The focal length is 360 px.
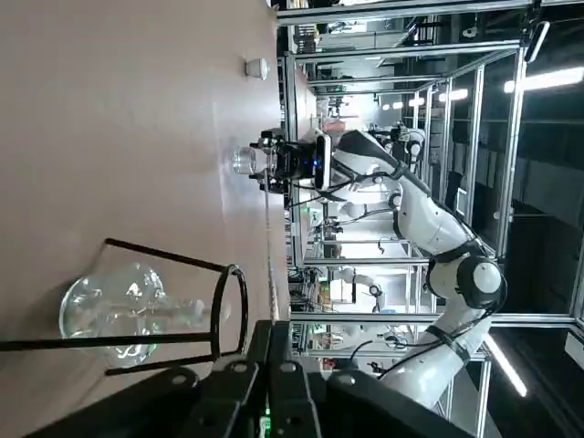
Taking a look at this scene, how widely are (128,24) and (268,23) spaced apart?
2.916ft

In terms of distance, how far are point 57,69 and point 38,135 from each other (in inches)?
2.17

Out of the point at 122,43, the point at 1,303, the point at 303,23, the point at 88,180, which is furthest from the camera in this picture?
the point at 303,23

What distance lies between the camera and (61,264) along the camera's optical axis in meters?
0.258

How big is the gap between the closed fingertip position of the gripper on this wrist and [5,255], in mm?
180

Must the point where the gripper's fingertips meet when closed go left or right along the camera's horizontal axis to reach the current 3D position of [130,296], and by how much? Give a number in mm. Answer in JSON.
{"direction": "left", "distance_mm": 116}

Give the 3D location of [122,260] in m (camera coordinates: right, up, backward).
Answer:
(-0.162, -0.035, -0.334)

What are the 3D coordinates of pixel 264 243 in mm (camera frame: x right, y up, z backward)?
(-83, -54, -1007)

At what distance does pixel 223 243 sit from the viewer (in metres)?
0.638

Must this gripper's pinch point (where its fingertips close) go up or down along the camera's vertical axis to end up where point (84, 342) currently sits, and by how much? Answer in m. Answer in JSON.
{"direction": "down", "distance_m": 0.022}

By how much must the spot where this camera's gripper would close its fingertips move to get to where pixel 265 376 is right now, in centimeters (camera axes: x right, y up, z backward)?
(-0.1, 0.0, 3.8)

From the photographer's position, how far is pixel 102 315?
256 millimetres

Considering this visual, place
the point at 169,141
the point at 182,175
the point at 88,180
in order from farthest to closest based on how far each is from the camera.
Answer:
the point at 182,175 > the point at 169,141 > the point at 88,180

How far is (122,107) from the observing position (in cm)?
33.7

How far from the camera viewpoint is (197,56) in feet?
1.726

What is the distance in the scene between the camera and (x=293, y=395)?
0.299 ft

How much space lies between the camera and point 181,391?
0.323ft

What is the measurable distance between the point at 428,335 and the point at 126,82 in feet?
2.641

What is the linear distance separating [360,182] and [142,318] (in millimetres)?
661

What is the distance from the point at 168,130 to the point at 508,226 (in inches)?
83.14

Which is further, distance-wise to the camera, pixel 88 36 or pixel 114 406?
pixel 88 36

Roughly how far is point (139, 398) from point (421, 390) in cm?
79.9

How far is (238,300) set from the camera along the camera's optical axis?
72.8 centimetres

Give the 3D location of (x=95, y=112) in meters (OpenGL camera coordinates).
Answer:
(-0.168, 0.094, -0.297)

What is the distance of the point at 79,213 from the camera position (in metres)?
0.278

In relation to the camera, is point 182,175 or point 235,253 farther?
point 235,253
